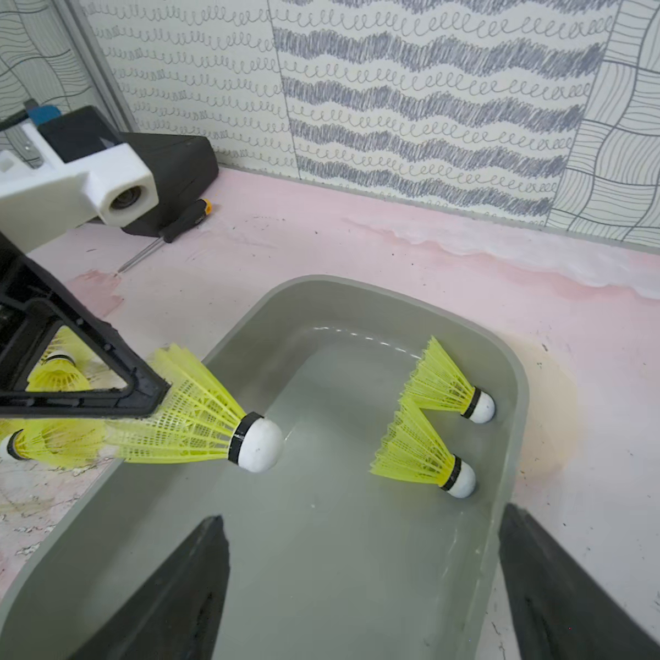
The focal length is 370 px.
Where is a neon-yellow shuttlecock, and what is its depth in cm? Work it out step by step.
Position in the image: (415, 457)
Opposite edges: (385, 434), (474, 473)
Apparent size = sqrt((474 - 385)**2 + (473 - 434)**2) = 97 px
Actual size ~ 7.5 cm
Depth = focal length * actual size / apparent size = 370 * 7.5 / 97 = 28.6 cm
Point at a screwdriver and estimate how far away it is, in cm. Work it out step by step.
Position in the image: (198, 209)
Opposite edges: (129, 269), (210, 201)
Apparent size = sqrt((210 - 129)**2 + (269 - 201)**2) = 106 px
Actual size ~ 14.6 cm
Depth = focal length * actual size / apparent size = 370 * 14.6 / 106 = 51.0 cm
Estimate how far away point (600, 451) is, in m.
0.31
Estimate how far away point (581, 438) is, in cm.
32.2
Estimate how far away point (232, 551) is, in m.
0.28
